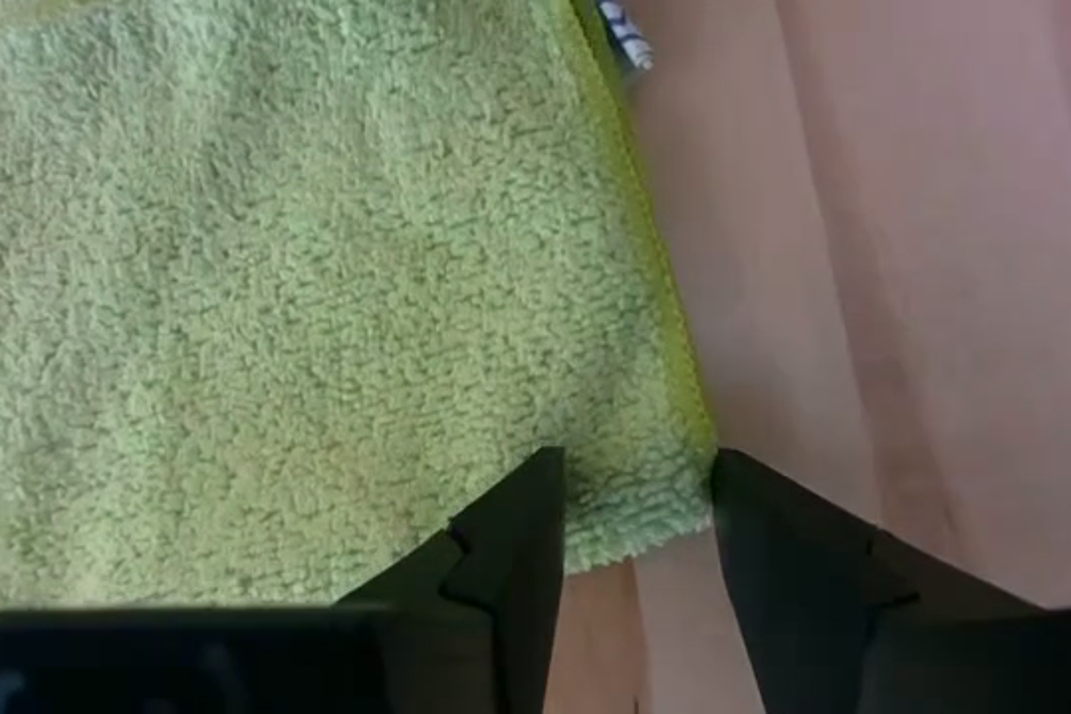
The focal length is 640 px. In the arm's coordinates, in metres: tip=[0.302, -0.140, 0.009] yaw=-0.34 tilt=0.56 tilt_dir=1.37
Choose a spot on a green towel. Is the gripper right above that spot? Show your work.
Green towel: at (308, 294)
Spot straight below the gripper: (640, 475)
Gap right in the picture: about -0.061 m
Gap up in the picture: about 0.032 m
Picture right, in the arm's axes = (cos(yaw), sin(yaw)) = (cos(-0.34), sin(-0.34)) = (0.943, -0.333)
Picture up, in the arm's axes = (-sin(yaw), cos(yaw)) = (0.333, 0.943)
Move = gap right * picture right + gap up * picture up = -0.061 * (0.943, -0.333) + 0.032 * (0.333, 0.943) = (-0.047, 0.050) m
Target = tip + move = (0.302, -0.140) + (-0.047, 0.050) = (0.255, -0.090) m
Distance to move = sqrt((-0.047)^2 + 0.050^2) = 0.069 m
Lined up (within 0.02 m)? 0.069 >= 0.02, so no
